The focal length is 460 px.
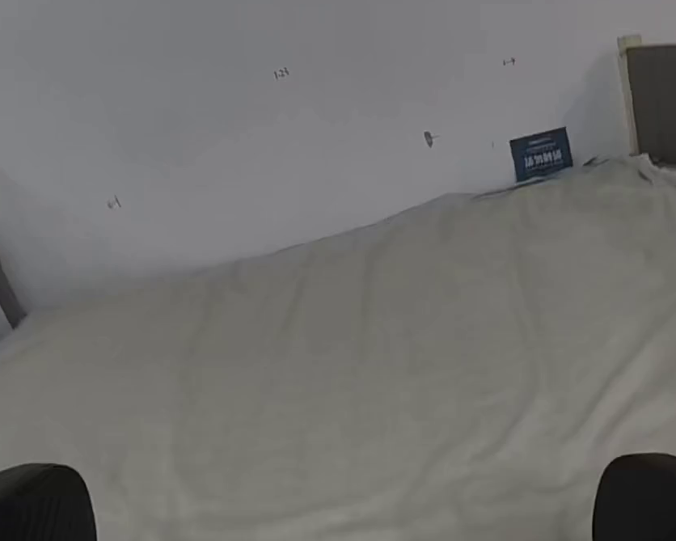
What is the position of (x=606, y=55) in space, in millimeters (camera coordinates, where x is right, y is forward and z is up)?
(760, 1056, 598)

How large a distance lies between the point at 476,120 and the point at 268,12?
25.14 inches

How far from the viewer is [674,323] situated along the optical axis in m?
0.469

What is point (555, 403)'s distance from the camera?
1.485 feet

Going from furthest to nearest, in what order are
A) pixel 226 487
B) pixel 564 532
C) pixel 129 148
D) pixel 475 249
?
pixel 129 148 > pixel 475 249 > pixel 226 487 > pixel 564 532

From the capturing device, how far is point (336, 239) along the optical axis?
1.193m

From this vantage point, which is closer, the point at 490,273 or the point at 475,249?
the point at 490,273

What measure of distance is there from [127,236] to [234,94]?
0.577 m

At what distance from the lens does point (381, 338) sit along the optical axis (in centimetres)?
68.5

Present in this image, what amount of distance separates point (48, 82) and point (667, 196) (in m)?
1.695

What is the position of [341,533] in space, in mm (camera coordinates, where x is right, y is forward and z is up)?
(2, 398, -253)

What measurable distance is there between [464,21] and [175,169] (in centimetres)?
91.9

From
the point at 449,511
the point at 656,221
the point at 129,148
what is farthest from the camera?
the point at 129,148

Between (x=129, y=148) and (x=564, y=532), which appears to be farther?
(x=129, y=148)

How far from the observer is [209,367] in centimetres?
75.4

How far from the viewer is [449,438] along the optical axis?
1.532 ft

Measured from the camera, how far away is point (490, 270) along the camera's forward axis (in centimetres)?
76.9

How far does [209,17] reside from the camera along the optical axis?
1105 mm

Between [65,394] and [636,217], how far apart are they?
1136 millimetres

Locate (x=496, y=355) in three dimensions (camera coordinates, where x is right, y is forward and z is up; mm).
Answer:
(201, 561, -111)

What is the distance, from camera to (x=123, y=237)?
1.379 m

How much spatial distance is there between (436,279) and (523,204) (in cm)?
35.3

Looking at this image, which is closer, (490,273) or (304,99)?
(490,273)
